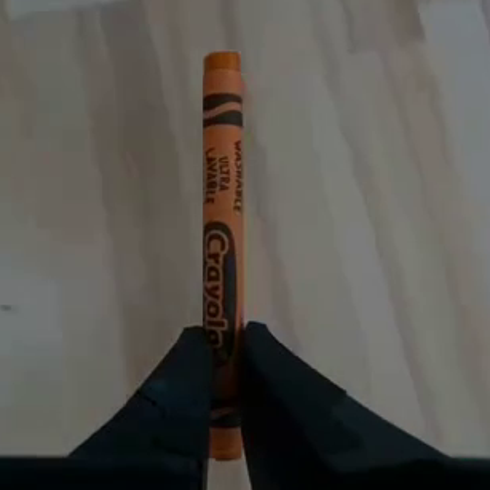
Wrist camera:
Q: Check the length of the orange crayon at 221,197. Tell me briefly.
A: Lengthwise, the orange crayon at 221,197 comes in at around 0.080 m.
